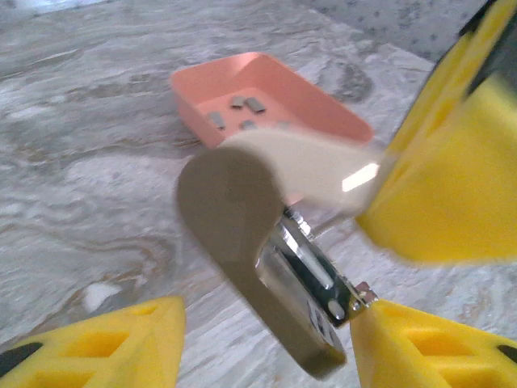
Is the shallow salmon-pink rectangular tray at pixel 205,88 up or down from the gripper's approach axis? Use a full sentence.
To aim directly at the shallow salmon-pink rectangular tray at pixel 205,88, the end effector must shift, in its own frame, up.

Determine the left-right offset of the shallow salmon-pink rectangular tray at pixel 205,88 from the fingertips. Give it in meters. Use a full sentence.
The lateral shift required before the jaws line up with the shallow salmon-pink rectangular tray at pixel 205,88 is 0.068 m to the left.

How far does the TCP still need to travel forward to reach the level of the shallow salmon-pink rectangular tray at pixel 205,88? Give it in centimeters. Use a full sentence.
The forward offset of the shallow salmon-pink rectangular tray at pixel 205,88 from the gripper's fingertips along the approach axis is 29.7 cm.

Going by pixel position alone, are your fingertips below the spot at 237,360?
No.

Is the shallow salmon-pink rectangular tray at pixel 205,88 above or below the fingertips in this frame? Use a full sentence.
In the frame, the shallow salmon-pink rectangular tray at pixel 205,88 is above the fingertips.

